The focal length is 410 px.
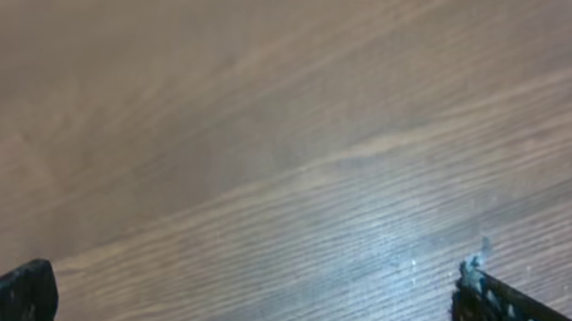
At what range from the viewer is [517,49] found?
1.042 ft

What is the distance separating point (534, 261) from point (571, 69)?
0.154 meters

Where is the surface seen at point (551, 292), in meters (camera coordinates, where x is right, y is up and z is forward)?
(0.140, -0.070, 0.227)

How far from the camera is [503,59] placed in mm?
314

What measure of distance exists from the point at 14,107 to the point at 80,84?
0.065 metres

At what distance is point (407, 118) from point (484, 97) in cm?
5.8

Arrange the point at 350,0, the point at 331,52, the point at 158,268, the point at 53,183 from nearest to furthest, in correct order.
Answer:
the point at 158,268 → the point at 53,183 → the point at 331,52 → the point at 350,0

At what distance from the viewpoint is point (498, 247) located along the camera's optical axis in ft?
0.795

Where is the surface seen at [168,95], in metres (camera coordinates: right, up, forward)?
(-0.099, 0.055, 0.337)

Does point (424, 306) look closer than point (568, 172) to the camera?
Yes

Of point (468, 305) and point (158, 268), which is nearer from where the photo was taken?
point (468, 305)

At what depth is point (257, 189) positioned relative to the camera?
0.280 metres

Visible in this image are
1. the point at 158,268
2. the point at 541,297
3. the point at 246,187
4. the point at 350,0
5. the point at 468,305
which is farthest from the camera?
the point at 350,0

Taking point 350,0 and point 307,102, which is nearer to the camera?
point 307,102

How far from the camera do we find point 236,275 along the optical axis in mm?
251

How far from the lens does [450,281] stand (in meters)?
0.235

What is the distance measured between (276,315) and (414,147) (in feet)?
0.468

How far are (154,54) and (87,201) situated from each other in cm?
15.1

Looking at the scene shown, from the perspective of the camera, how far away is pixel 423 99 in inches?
11.95

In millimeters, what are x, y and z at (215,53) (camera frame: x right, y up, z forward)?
(-64, 96, 359)

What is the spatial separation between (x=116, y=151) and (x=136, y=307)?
12.5 centimetres

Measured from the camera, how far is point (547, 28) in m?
0.325

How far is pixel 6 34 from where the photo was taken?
41.7cm
